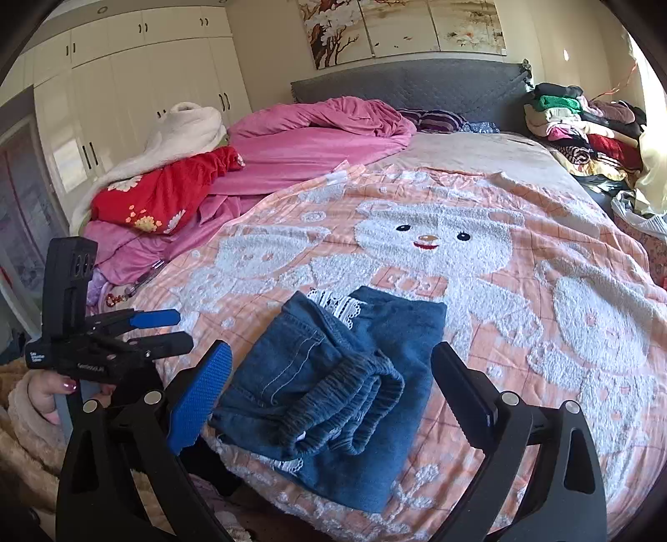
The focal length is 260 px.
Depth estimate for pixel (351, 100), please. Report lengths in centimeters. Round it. Around 96 centimeters.
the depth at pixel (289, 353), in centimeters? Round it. It's 24 centimeters away.
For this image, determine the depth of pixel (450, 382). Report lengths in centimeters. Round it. Its depth is about 9 centimeters.
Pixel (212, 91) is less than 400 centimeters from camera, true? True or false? True.
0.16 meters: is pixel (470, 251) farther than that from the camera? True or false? True.
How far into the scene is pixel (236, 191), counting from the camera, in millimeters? About 712 millimeters.
